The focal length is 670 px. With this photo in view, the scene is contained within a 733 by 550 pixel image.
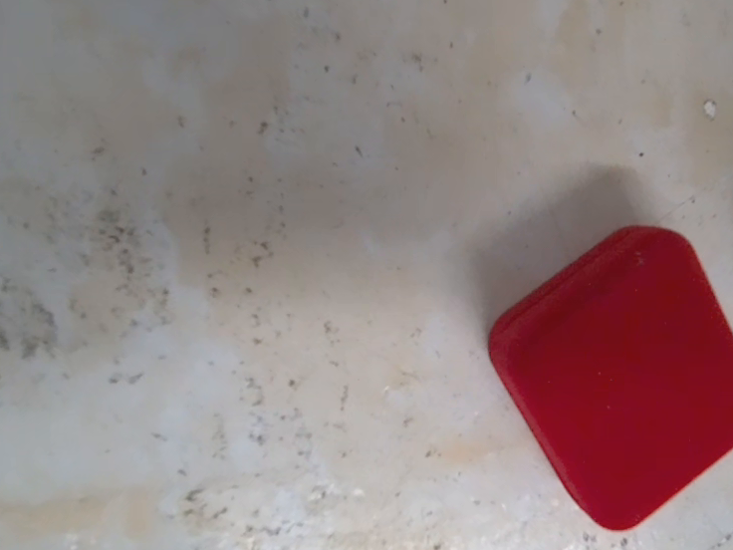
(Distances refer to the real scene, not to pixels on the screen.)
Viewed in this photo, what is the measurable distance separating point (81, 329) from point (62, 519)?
0.137ft

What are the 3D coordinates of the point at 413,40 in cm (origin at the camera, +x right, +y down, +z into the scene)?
(1.2, -5.0, 15.6)

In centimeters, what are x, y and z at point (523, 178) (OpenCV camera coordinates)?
(4.0, -2.2, 16.4)

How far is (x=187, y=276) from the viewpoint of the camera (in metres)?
0.16

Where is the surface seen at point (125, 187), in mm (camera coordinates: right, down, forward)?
(-50, -17, 153)

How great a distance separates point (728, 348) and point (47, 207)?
0.16m

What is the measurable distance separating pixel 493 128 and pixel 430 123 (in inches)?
0.62

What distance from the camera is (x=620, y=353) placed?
5.93 inches

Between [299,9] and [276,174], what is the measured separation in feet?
0.11

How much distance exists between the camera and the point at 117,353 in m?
0.16

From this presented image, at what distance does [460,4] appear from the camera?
0.16 meters

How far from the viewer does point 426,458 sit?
17.0 cm

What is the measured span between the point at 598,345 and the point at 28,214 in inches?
4.99

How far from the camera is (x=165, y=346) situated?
158 mm

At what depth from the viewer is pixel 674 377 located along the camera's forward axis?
0.15 metres

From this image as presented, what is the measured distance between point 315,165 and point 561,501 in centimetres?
10.7

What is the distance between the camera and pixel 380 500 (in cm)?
17.0

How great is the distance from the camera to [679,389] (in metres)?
0.15
